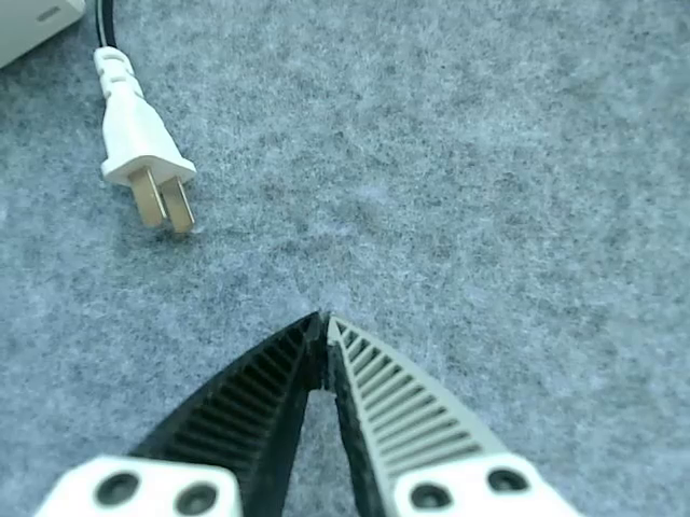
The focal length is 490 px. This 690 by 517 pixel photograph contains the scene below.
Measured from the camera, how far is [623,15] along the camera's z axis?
0.448 feet

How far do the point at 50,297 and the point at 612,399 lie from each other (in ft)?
0.503

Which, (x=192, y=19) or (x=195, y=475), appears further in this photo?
(x=192, y=19)

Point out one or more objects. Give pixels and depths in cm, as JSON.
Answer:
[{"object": "close plug", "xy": [146, 150], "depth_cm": 11.7}]

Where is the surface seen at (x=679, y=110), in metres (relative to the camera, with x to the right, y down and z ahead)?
(0.093, -0.041, 0.135)

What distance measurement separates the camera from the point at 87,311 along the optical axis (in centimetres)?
13.3

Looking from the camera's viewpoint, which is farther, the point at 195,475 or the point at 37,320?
the point at 37,320

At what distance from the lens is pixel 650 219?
0.132m

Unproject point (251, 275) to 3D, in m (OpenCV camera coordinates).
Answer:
(-0.026, 0.004, 0.133)

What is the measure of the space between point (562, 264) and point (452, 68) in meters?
0.062

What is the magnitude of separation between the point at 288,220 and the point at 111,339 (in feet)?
0.189

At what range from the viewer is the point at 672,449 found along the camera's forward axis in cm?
12.8

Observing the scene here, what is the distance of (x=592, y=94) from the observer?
0.443 feet

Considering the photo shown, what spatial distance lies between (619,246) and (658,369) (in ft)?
0.112

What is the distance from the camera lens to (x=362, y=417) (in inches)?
3.51

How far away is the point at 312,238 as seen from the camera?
133 mm

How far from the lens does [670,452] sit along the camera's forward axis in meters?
0.128
